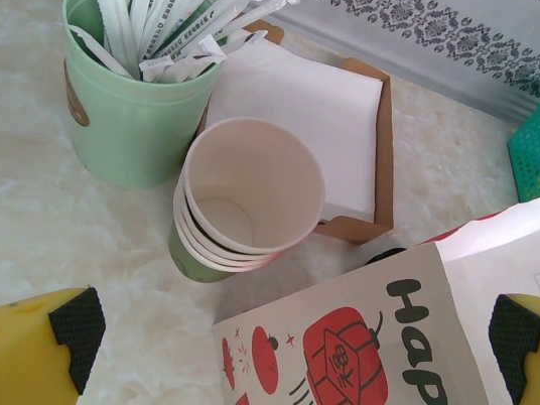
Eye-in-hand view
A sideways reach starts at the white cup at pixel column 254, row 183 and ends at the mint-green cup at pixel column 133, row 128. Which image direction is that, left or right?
Left.
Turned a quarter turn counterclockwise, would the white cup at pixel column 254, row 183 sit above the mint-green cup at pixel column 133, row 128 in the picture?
Yes.
